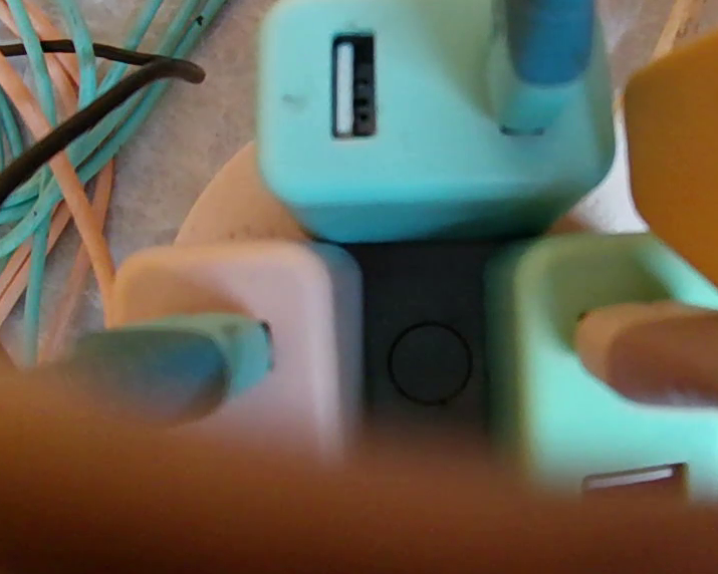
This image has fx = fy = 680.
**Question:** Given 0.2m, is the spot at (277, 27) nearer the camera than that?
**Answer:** Yes.

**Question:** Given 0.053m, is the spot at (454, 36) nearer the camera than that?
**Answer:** No.

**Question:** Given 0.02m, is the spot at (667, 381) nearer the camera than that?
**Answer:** No.

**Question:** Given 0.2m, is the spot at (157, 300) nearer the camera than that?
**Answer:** Yes.

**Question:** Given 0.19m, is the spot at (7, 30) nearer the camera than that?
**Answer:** Yes.

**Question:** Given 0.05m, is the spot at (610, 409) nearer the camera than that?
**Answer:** No.

